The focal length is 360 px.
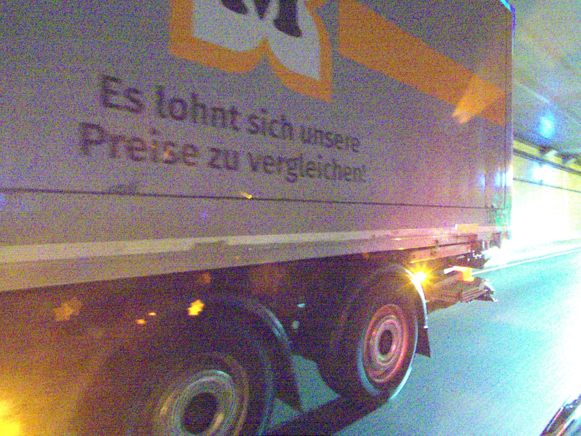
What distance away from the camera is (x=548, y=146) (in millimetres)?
17056

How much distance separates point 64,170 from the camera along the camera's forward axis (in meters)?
1.31

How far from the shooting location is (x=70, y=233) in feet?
4.62

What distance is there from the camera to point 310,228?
2181 millimetres

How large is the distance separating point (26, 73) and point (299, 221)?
1334mm

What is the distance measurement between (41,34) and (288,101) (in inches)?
42.5

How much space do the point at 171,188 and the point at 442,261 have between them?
3.76 meters

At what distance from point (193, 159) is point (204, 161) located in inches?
2.8

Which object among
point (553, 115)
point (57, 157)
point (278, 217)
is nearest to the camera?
point (57, 157)

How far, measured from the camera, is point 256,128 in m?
1.89

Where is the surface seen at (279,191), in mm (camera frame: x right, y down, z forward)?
(-59, -134, 1914)

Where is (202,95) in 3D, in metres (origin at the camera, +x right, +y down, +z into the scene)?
(-0.41, -0.55, 1.68)

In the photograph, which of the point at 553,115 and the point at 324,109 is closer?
the point at 324,109

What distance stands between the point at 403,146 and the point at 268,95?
1470mm

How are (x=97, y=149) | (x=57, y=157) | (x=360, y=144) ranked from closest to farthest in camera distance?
(x=57, y=157), (x=97, y=149), (x=360, y=144)

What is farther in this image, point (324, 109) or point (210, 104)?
point (324, 109)

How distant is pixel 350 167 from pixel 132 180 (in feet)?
4.42

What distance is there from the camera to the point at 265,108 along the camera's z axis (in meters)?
1.85

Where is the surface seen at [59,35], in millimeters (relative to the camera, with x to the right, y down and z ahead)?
(-820, -623, 1284)

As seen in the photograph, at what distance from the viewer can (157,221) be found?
1.48 m

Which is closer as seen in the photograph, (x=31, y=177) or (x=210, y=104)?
(x=31, y=177)

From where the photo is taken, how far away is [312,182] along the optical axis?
218 cm

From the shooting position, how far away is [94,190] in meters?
1.46
